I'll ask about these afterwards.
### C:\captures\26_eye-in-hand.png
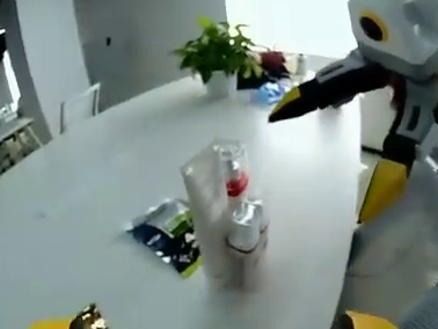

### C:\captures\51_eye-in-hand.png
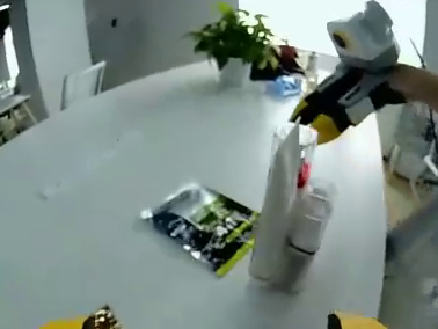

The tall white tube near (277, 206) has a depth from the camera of 17.2 centimeters.
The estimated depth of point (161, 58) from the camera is 251.8 centimeters.
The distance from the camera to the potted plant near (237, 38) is 90.5 centimeters.
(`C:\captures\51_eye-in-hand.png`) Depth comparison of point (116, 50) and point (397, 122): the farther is point (116, 50).
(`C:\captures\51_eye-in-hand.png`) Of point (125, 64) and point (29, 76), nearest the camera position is point (29, 76).
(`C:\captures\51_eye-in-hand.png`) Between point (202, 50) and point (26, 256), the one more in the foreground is point (26, 256).
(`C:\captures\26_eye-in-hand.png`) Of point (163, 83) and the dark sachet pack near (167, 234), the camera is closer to the dark sachet pack near (167, 234).
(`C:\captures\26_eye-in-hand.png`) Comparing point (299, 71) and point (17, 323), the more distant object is point (299, 71).
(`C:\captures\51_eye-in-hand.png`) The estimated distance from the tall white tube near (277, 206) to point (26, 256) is 37.0 centimeters.
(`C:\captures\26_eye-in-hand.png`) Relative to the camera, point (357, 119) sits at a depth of 78.3 centimeters.
